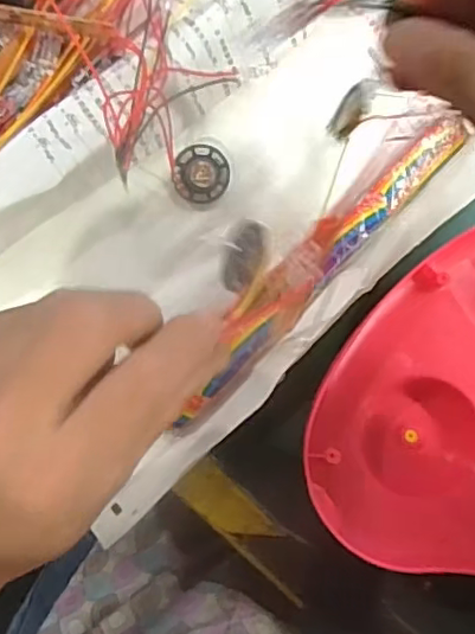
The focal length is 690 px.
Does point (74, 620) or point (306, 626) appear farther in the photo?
point (74, 620)

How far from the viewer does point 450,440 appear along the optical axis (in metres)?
0.329

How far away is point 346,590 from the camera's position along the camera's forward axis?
1.097 ft

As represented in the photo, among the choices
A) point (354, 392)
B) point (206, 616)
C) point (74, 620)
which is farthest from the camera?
point (74, 620)

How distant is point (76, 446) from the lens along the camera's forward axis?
0.204 metres

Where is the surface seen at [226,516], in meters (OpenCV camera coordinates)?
(-0.005, 0.099, 0.343)

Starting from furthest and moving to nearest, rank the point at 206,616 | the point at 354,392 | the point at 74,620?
the point at 74,620 → the point at 206,616 → the point at 354,392

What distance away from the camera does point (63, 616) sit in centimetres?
39.3

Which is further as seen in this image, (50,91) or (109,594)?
(109,594)

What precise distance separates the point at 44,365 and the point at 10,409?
0.016m

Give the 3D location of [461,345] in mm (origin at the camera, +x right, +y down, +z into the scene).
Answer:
(104, 13, 323)

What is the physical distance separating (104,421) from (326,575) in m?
0.182

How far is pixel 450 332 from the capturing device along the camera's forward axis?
1.059 feet

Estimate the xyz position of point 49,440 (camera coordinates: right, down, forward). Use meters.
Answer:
(-0.055, 0.036, 0.201)

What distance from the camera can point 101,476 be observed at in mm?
209

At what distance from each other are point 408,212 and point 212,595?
22.3 cm

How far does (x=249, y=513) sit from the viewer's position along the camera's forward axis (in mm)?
345

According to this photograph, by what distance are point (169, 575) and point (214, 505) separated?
80 millimetres

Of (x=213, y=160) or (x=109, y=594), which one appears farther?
(x=109, y=594)

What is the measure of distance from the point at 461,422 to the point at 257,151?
0.164m

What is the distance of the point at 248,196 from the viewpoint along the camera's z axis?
13.64 inches

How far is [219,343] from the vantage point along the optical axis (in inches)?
9.51
